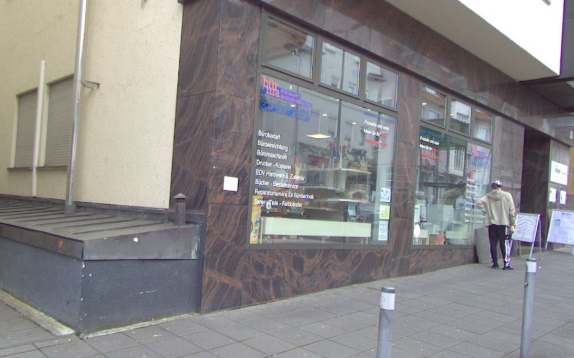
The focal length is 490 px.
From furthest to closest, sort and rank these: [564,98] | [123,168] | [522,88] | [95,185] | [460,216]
1. [564,98]
2. [522,88]
3. [460,216]
4. [95,185]
5. [123,168]

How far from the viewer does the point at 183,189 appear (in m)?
5.68

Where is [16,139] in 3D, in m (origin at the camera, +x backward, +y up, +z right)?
(-9.91, 0.84, -5.85)

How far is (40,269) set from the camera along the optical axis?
16.4ft

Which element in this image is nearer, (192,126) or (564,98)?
(192,126)

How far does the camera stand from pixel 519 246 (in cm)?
1235

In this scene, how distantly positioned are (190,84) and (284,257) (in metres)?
2.38

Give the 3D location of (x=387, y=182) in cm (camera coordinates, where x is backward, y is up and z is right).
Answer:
(-848, -7, 162)

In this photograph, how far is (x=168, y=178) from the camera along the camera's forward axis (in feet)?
19.4

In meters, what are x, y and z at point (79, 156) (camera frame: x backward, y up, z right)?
(-7.58, 0.36, -3.37)

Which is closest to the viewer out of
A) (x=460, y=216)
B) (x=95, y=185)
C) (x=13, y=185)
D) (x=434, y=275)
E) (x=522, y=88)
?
(x=95, y=185)

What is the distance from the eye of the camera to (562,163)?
14771 mm

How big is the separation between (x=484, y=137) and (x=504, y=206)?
6.07ft

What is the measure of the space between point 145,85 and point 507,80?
8.32m

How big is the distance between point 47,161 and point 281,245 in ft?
17.0

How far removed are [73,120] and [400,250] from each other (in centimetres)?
557

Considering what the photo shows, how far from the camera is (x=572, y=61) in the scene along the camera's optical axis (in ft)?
37.9

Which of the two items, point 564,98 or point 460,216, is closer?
point 460,216

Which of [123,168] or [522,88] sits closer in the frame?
[123,168]

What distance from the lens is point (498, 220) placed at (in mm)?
10318

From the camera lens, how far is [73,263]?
4489mm

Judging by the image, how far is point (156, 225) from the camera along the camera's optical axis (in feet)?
18.3

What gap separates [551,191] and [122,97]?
39.3ft
